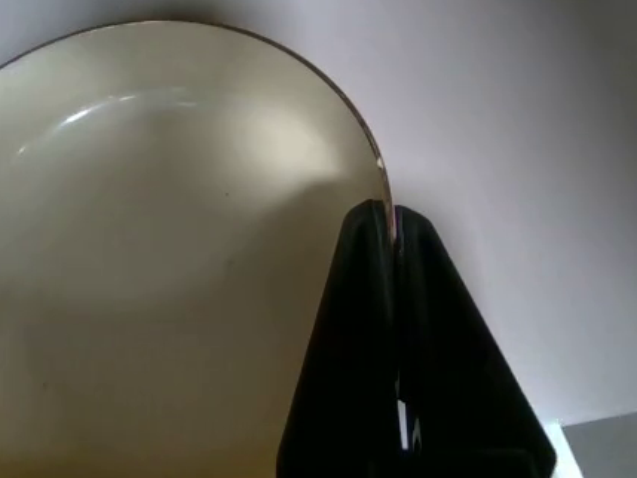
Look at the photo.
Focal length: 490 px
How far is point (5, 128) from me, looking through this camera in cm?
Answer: 17.7
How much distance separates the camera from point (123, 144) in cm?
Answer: 18.2
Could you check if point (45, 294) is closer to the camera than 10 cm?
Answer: nope
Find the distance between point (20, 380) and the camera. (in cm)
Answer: 17.1
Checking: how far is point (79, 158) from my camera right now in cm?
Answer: 18.3
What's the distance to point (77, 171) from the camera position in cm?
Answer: 18.3
